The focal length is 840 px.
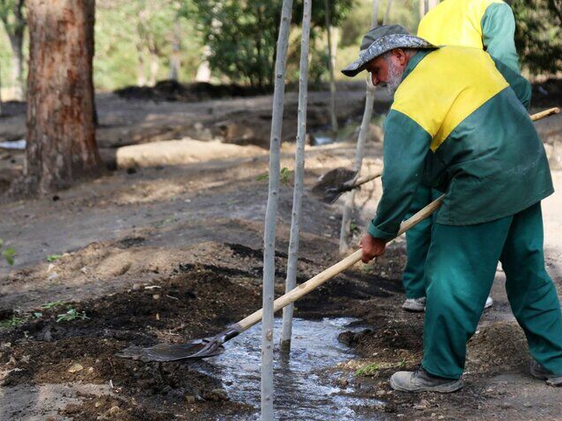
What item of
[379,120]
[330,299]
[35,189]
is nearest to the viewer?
[330,299]

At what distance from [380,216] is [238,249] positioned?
292 cm

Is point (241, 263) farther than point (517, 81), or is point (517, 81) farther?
point (241, 263)

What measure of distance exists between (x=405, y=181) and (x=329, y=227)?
176 inches

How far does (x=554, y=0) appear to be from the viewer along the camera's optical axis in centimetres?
1532

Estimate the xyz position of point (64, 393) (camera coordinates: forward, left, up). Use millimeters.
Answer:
(3890, 1003, -848)

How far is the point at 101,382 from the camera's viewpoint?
13.2 feet

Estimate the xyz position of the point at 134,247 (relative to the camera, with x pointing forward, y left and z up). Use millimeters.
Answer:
(6606, 1150, -293)

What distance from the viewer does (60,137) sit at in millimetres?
10265

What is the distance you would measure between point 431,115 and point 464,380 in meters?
1.39

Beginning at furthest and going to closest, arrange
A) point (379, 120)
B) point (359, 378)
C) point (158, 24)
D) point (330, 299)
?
point (158, 24) → point (379, 120) → point (330, 299) → point (359, 378)

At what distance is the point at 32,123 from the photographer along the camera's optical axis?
1030cm

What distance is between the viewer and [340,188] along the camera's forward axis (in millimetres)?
5334

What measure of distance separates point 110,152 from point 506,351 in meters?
8.85

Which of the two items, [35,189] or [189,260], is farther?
[35,189]

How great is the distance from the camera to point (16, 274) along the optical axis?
21.3 feet

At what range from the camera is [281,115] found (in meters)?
3.27

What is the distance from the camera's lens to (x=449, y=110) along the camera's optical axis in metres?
3.67

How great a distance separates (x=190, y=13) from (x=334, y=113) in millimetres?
6677

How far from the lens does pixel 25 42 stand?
39.8 meters

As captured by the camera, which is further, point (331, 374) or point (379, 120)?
point (379, 120)

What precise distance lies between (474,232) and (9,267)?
14.4ft

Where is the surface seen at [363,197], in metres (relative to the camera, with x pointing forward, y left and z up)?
(9.19, -0.91, 0.14)
